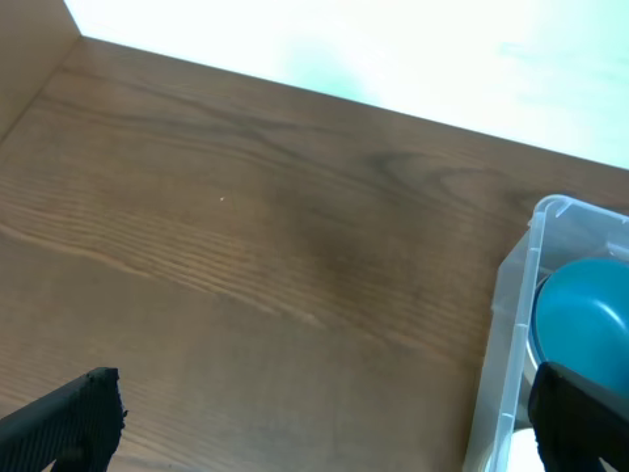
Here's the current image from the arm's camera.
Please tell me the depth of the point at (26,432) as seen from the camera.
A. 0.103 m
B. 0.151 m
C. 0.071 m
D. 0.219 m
C.
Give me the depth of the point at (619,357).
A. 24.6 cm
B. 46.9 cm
B.
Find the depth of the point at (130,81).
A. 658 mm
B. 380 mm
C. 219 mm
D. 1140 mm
A.
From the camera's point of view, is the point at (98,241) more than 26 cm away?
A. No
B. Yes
B.
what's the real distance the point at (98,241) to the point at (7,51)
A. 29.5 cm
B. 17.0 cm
A.
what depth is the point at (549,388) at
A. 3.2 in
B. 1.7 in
A.
